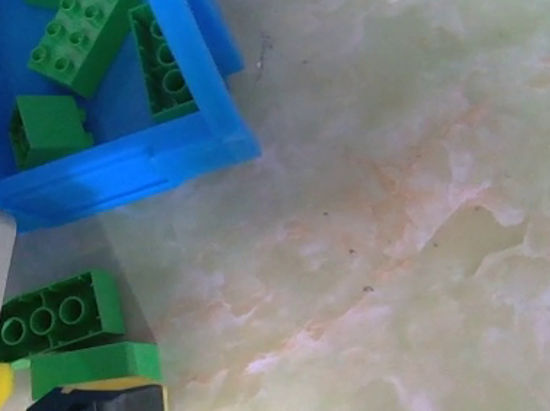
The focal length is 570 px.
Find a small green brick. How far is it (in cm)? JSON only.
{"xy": [47, 122], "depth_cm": 28.5}
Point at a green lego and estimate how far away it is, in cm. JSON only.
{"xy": [86, 32], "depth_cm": 29.9}
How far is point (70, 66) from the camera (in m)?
0.29
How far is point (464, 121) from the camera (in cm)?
27.0
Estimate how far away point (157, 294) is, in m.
0.28
